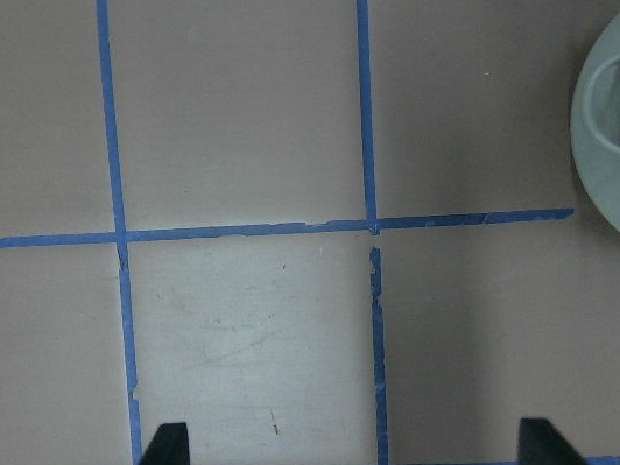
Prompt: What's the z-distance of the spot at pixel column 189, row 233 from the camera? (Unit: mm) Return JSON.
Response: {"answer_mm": 505}

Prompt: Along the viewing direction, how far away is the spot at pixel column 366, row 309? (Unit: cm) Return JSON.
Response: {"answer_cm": 50.4}

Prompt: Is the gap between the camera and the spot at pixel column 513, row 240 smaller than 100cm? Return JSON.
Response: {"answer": true}

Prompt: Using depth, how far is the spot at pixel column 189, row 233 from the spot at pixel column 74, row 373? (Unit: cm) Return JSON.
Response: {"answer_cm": 17.7}

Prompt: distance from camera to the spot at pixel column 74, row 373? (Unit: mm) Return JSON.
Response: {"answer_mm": 522}

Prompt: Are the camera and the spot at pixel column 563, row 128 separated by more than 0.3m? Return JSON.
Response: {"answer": true}

